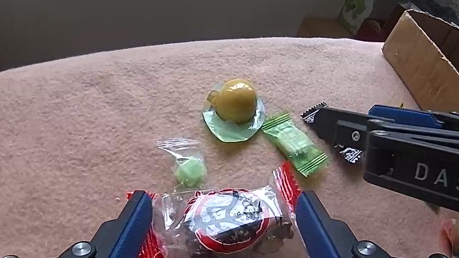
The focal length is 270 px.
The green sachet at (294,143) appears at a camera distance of 6 in.
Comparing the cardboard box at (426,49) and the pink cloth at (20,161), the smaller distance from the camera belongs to the pink cloth.
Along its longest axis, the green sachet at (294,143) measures 2 in.
